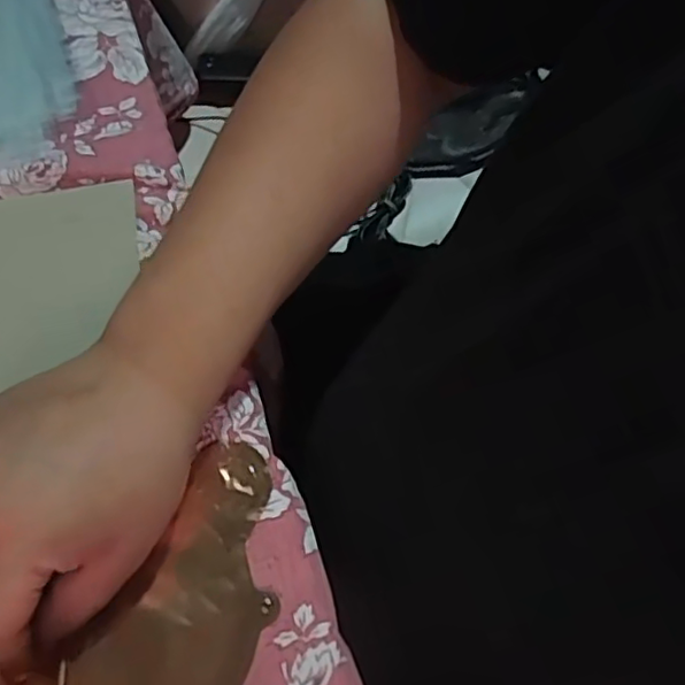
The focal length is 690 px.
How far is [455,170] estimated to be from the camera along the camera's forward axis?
2.735 feet

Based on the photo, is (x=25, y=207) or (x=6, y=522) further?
(x=25, y=207)

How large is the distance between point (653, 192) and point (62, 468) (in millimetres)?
298

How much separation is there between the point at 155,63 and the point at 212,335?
1.608ft

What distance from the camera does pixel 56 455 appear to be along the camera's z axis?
26.7cm

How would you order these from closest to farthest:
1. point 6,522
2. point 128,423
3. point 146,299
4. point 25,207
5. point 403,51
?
point 6,522
point 128,423
point 146,299
point 403,51
point 25,207

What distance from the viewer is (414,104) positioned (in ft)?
1.213

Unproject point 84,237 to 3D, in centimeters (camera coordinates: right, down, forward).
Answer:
(-16.0, -6.6, 40.9)

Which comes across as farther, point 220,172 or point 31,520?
point 220,172

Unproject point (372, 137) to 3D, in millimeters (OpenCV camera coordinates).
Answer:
(15, -111, 365)

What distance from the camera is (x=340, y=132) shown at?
35.3 centimetres

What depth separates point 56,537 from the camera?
259 millimetres

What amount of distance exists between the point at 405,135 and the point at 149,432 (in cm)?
21.1

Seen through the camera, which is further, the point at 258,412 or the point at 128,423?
the point at 258,412

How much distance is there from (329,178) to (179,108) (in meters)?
0.485

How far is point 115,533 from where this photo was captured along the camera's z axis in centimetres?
28.1

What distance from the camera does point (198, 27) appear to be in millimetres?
861

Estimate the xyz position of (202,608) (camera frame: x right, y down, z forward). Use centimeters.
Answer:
(-6.8, 12.3, 33.8)

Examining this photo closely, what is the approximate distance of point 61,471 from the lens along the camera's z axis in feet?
0.869

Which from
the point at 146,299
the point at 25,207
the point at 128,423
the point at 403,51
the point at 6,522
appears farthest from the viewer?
the point at 25,207

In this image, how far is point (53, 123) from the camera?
433 millimetres

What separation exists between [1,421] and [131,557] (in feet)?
0.259

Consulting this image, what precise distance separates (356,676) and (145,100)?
1.185ft
